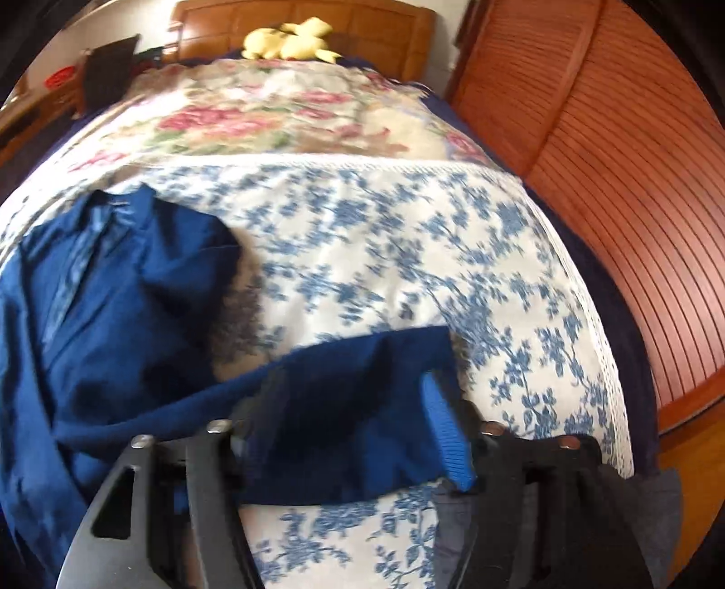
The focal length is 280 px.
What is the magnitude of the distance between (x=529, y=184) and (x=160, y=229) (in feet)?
2.581

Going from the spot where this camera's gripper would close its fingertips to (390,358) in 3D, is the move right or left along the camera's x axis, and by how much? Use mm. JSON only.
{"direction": "right", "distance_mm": 28}

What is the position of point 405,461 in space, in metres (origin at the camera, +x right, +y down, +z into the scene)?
(0.039, 0.120, 0.181)

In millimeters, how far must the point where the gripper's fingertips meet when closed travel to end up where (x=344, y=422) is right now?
79

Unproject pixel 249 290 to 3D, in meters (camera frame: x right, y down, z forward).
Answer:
(-0.102, -0.010, 0.265)

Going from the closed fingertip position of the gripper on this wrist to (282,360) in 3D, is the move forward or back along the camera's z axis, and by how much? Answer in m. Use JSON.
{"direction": "forward", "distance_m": 0.067}

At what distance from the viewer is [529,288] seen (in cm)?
28.3

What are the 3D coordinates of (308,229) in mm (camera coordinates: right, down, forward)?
(-53, -85, 323)

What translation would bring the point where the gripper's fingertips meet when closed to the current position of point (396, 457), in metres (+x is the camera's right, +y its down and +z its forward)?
(0.031, 0.080, 0.054)

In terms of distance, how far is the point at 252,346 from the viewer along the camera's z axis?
232mm

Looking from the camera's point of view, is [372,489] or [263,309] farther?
[263,309]

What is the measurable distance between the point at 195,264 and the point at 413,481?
0.271 metres

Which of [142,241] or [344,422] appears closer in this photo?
[344,422]

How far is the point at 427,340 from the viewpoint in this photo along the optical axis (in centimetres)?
23.9

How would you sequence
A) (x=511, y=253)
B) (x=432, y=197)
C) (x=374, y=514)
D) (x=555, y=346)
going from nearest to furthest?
1. (x=374, y=514)
2. (x=555, y=346)
3. (x=511, y=253)
4. (x=432, y=197)

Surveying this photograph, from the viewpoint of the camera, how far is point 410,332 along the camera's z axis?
0.240m

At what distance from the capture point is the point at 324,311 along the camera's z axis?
26.1 centimetres

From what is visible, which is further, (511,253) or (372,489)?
(511,253)

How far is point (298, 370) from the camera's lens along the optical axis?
0.191 meters

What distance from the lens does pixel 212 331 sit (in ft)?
0.762

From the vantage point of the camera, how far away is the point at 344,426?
7.42 inches

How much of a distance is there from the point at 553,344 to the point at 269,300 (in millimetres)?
302

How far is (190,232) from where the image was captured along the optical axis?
26.2 cm

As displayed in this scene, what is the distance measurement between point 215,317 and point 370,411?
0.526 feet

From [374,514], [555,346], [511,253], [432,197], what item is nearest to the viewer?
[374,514]

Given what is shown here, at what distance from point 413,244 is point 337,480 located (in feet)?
0.874

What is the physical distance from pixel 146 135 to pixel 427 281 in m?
0.728
